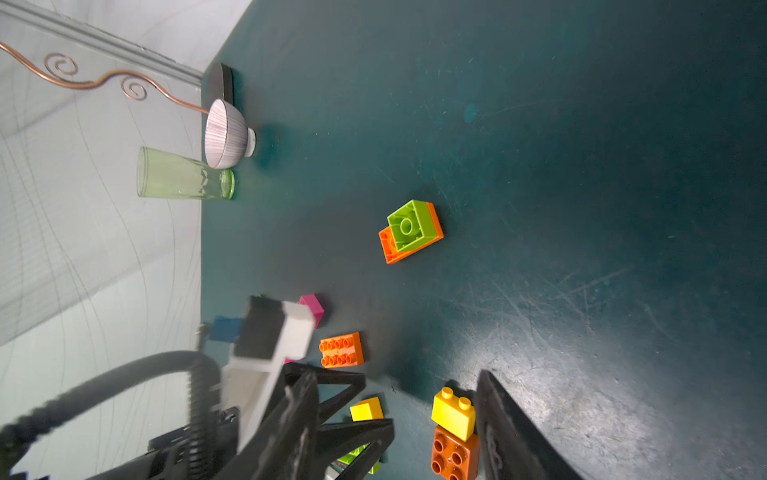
What distance lies between the orange brick at 342,349 and the tips of the gripper? Reply in plain English. The orange brick at 342,349 sits 238 millimetres from the gripper's fingertips.
How far in the gripper's pointing direction does the green brick at 411,224 lie beyond the fingertips? Reply in plain English. Along the tool axis, the green brick at 411,224 sits beyond the tool tip by 147 millimetres.
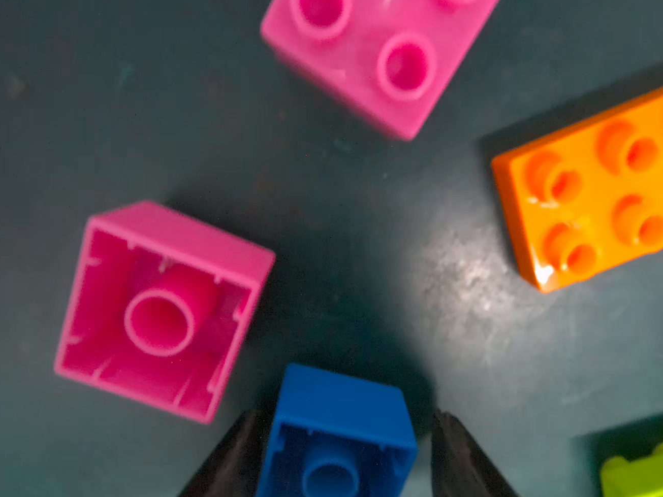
What distance lies between the pink brick at 169,279 and the tips of the gripper? Reply in plain English. The pink brick at 169,279 sits 63 millimetres from the gripper's fingertips.
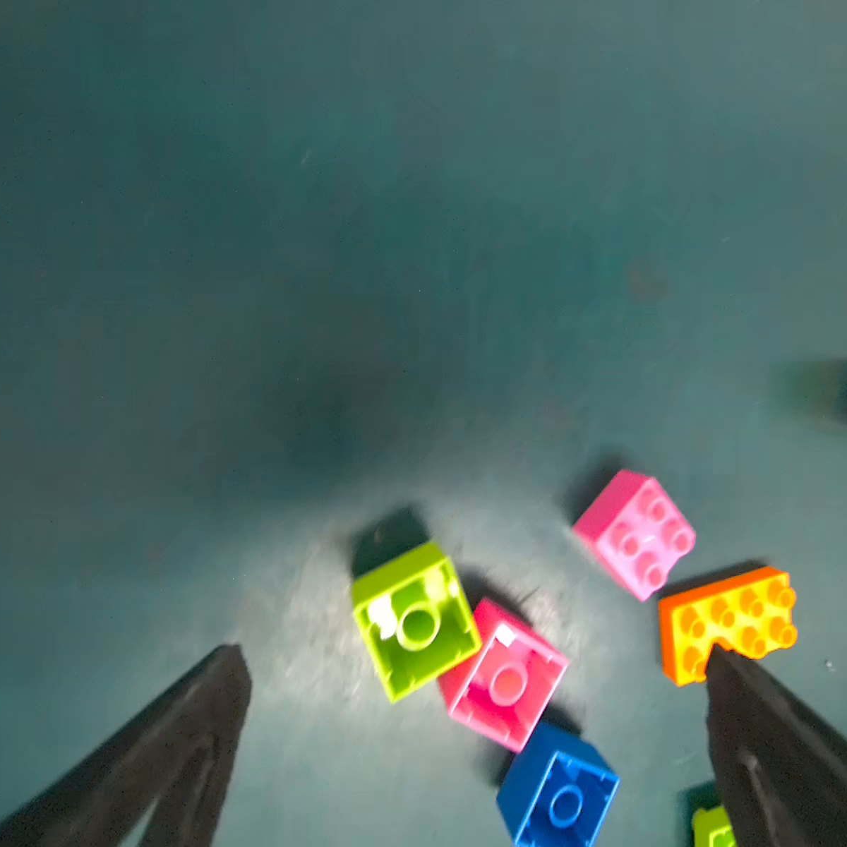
What distance lies between the orange oblong brick at 734,613 and the tips of the gripper? Reply in plain English. The orange oblong brick at 734,613 sits 144 millimetres from the gripper's fingertips.
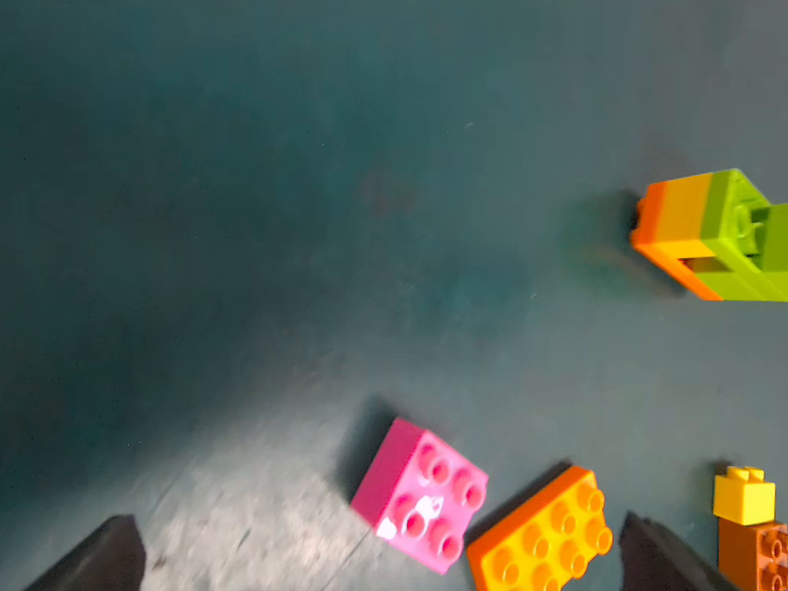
What distance lies between the pink brick at 420,496 and the tips of the gripper? Reply in plain English. The pink brick at 420,496 sits 59 millimetres from the gripper's fingertips.
